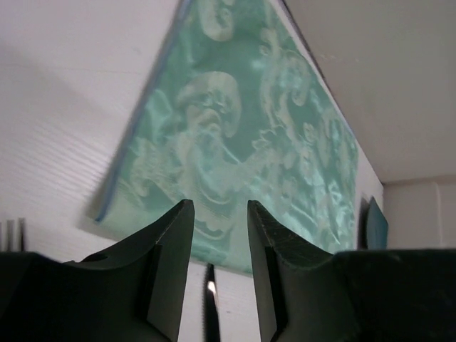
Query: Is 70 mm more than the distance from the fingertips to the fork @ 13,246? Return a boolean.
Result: False
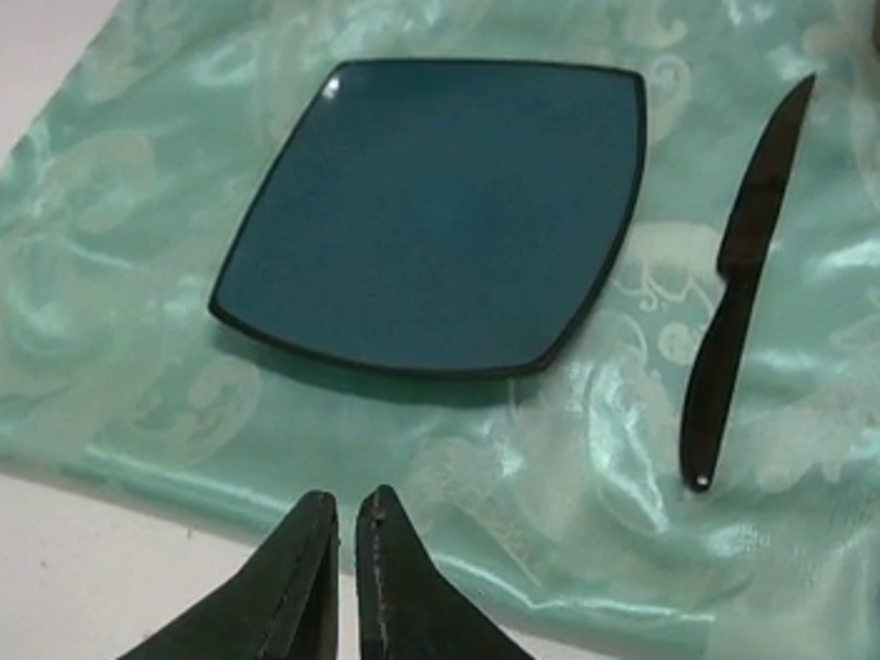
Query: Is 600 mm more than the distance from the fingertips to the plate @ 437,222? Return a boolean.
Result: True
